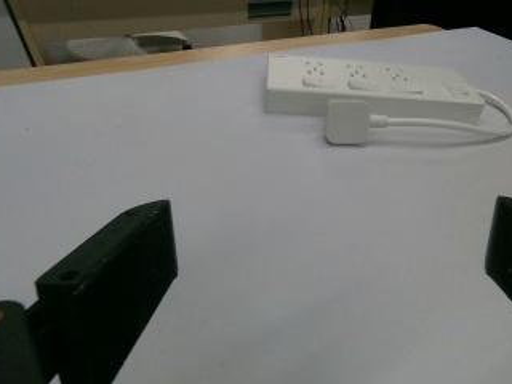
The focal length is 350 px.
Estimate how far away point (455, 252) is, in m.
0.220
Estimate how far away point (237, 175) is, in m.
0.260
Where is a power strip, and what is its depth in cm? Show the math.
Location: (420, 92)
Endpoints: (268, 83), (480, 96)
Span in pixels = sqrt((480 - 268)^2 + (96 - 83)^2) = 212 px
True span ≈ 21.1 cm
Distance = focal length * true span / span in pixels = 350 * 21.1 / 212 = 34.8 cm
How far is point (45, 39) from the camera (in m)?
1.150
